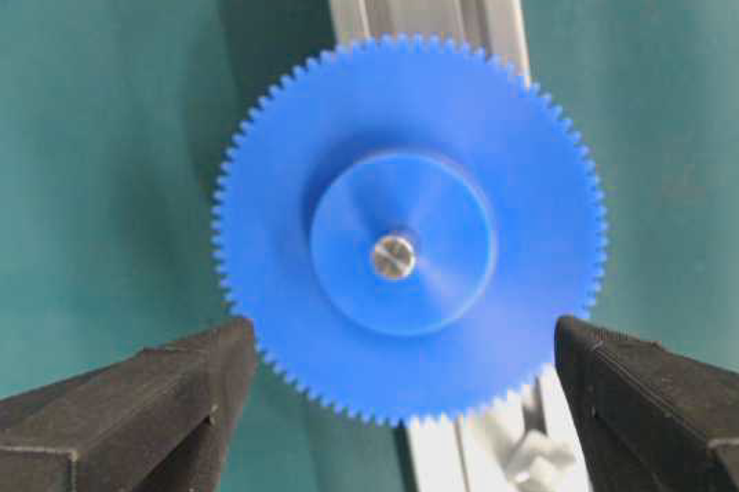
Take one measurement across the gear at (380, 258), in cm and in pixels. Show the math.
Physical size ≈ 12.2 cm
Edges: (285, 376), (523, 83)
Size in pixels = √((523 − 285)² + (376 − 83)²) = 377 px
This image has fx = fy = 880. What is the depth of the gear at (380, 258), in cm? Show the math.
Depth = focal length × physical size ÷ size in pixels = 880 × 12.2 ÷ 377 = 28.5 cm
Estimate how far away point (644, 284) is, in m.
0.327
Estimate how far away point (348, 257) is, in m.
0.269
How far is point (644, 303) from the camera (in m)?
0.329
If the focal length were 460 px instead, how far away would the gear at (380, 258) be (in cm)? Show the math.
Depth = focal length × physical size ÷ size in pixels = 460 × 12.2 ÷ 377 = 14.9 cm
